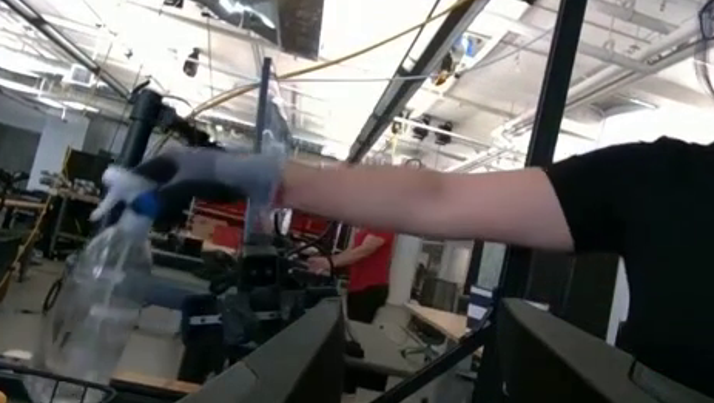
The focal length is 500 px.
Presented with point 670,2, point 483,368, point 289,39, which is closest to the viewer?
point 483,368

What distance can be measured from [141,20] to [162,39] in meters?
0.273

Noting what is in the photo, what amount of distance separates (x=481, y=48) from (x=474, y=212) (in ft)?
11.857

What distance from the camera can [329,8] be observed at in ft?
12.592

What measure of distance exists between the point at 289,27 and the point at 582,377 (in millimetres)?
4256

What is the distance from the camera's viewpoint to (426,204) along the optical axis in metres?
0.654

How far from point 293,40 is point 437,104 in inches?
73.45

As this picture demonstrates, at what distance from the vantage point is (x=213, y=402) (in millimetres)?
61

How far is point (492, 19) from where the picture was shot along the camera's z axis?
3591mm

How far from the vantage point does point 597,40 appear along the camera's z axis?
133.31 inches

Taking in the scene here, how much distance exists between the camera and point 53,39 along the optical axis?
5.518 metres

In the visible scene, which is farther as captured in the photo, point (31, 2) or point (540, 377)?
point (31, 2)

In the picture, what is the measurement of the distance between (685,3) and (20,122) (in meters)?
6.232

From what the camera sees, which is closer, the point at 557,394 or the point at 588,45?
the point at 557,394

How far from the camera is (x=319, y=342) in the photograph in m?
0.080

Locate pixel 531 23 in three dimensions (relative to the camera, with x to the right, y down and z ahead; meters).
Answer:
(1.222, -1.240, 3.516)

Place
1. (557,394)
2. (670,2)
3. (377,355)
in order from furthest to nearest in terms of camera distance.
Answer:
(670,2), (377,355), (557,394)

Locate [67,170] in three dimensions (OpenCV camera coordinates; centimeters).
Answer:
(-325.6, -34.1, 575.1)

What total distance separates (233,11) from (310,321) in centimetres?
426.1

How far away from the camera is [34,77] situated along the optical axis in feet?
18.728

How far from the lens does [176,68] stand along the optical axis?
18.810 feet

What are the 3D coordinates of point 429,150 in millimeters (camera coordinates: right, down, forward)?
(838, -582, 5782)

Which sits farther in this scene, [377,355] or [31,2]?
[31,2]
